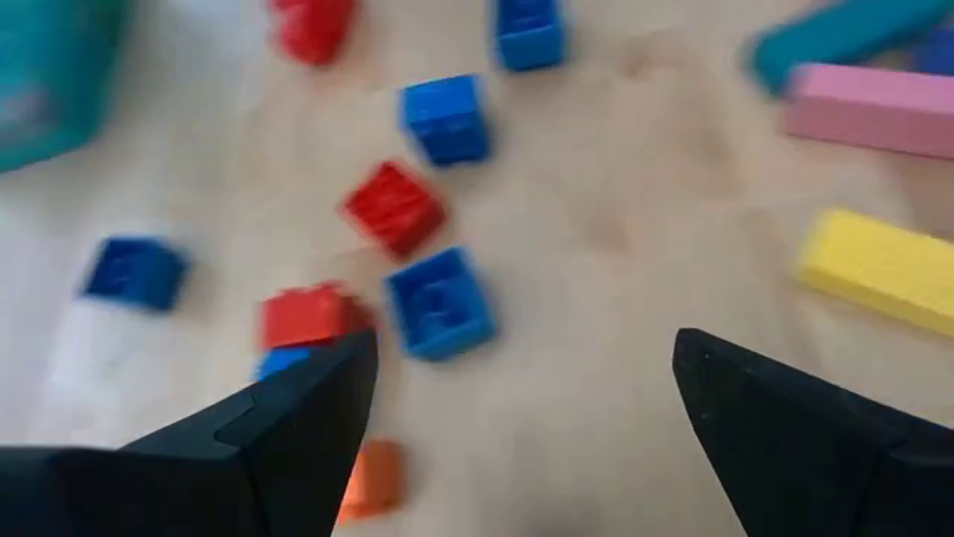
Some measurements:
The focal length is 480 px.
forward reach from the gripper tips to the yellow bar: 2 inches
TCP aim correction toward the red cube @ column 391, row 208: left: 2 inches / up: 1 inch
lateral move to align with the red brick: left: 3 inches
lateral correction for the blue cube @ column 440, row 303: left
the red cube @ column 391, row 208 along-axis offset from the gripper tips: 4 inches
